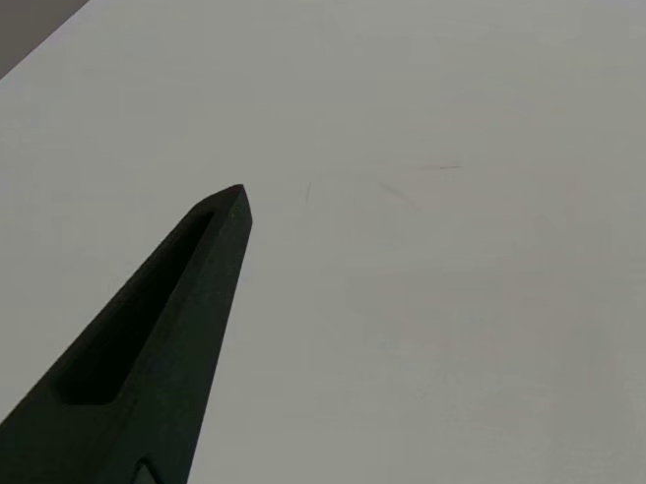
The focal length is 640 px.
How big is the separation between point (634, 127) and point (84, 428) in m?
0.346

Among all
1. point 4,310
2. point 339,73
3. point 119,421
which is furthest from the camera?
point 339,73

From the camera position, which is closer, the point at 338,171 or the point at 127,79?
the point at 338,171

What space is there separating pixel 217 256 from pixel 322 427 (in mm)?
133

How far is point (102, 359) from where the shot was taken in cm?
8.9

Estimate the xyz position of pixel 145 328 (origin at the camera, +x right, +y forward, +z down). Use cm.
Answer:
(-2.4, 9.5, 1.2)

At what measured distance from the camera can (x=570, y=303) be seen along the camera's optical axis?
9.88 inches

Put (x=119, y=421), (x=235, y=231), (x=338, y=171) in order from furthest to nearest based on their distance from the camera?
(x=338, y=171) > (x=235, y=231) > (x=119, y=421)

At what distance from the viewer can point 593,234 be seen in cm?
27.8

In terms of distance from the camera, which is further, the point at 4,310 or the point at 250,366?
the point at 4,310

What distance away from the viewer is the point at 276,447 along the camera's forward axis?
0.222 meters

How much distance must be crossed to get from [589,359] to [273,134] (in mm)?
215

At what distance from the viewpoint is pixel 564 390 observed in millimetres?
221

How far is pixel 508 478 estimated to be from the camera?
20.0 cm

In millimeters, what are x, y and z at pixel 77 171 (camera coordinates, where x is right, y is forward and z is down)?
(-123, 355, -36)

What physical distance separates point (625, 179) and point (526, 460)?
0.171m

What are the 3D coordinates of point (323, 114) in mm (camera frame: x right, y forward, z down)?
(2, 378, -75)

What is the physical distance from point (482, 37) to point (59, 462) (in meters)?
0.428

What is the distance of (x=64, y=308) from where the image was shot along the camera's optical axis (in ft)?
0.926

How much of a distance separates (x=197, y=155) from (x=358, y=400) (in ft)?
0.593

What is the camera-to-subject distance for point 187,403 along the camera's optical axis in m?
0.092

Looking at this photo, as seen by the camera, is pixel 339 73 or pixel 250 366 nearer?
pixel 250 366

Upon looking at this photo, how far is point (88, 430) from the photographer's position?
2.99 inches
